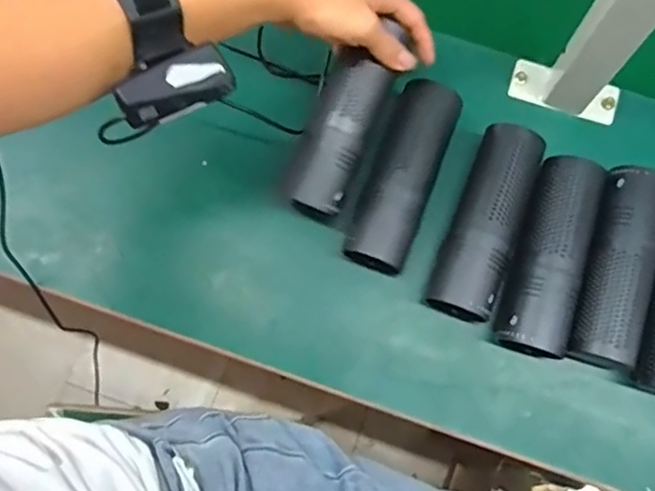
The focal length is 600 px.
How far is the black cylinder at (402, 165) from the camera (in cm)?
51.9
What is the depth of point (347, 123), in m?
0.480
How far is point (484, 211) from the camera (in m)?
0.486
